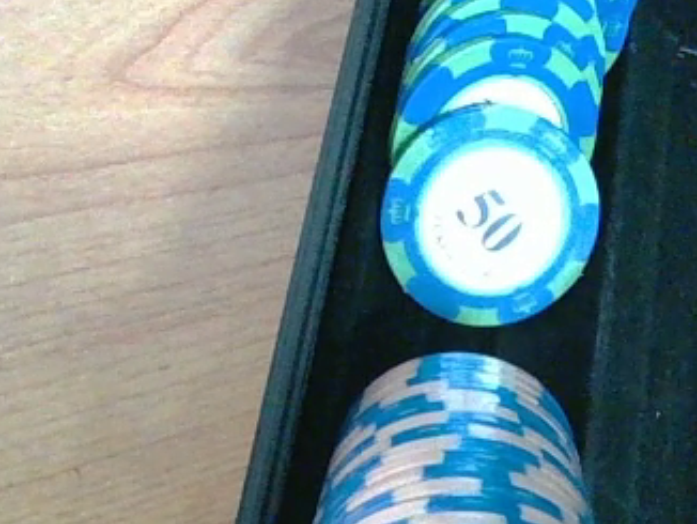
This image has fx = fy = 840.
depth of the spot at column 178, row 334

Close to 6 inches.

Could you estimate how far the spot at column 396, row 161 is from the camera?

5 inches, roughly.

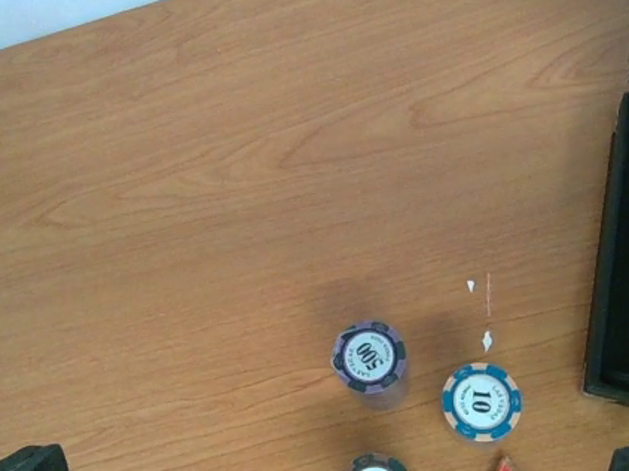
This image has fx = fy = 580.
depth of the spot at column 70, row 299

Close to 17 inches.

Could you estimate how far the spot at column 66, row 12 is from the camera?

22 inches, roughly.

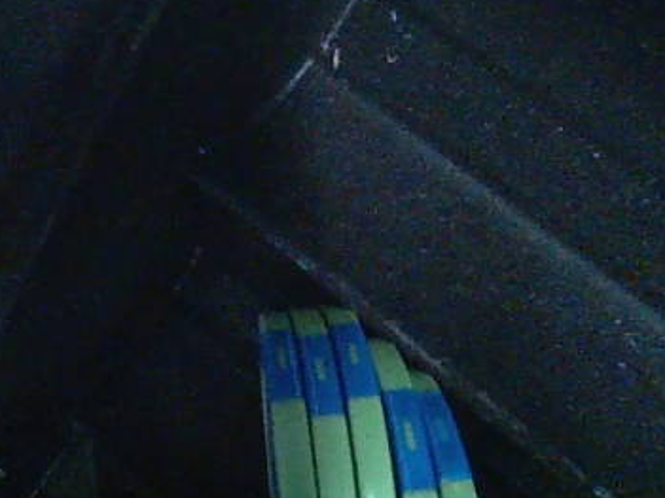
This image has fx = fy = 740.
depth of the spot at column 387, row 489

Close to 3 inches.

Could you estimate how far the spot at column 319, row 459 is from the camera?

3 inches, roughly.

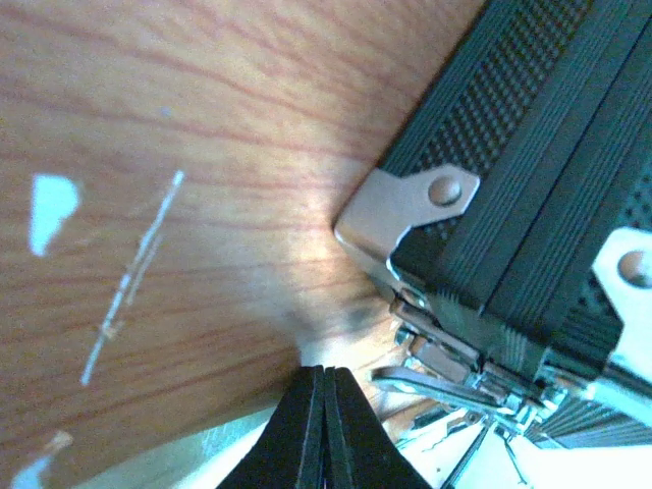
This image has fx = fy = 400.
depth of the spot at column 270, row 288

Close to 3 inches.

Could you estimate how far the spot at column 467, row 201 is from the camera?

3 inches, roughly.

